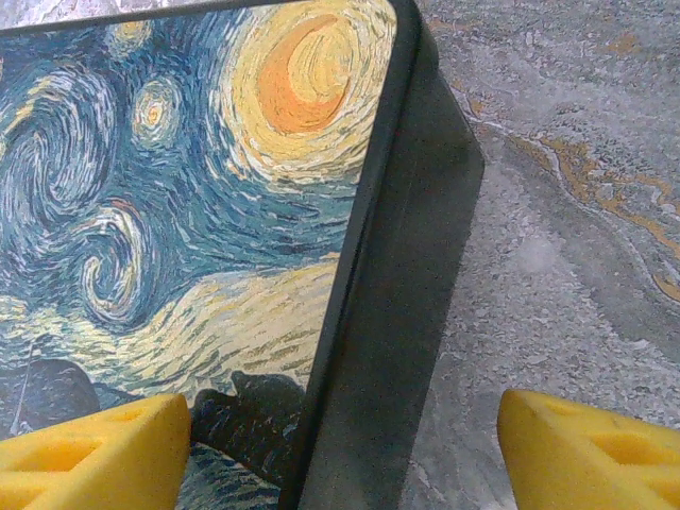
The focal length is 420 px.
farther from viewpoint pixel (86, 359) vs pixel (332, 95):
pixel (86, 359)
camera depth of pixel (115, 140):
120 millimetres
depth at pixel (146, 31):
118 millimetres
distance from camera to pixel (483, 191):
152 millimetres
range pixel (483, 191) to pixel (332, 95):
87 millimetres
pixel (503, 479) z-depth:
137 millimetres
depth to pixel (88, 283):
118 millimetres
